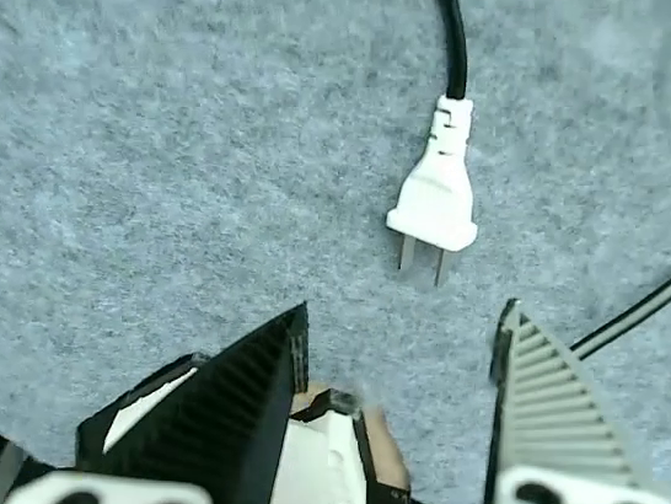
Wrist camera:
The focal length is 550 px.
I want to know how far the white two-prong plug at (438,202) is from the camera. Around 15.0 centimeters.
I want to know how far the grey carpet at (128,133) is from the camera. Around 15.5 centimeters.
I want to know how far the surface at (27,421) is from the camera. Around 23.5 centimeters.
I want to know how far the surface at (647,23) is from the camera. Around 13.0 centimeters.
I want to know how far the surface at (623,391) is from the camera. Around 20.1 centimeters.
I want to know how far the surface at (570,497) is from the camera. Around 7.4 centimeters.
